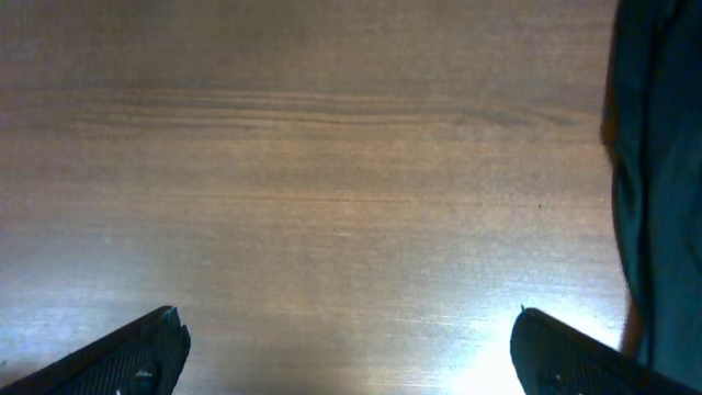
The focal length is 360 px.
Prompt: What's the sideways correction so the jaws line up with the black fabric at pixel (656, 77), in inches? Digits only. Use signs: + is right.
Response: +10.1

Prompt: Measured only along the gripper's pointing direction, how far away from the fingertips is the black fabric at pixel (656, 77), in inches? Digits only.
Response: 9.5

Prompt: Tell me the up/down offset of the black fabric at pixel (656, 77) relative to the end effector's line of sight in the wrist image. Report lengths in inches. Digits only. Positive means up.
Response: +1.5

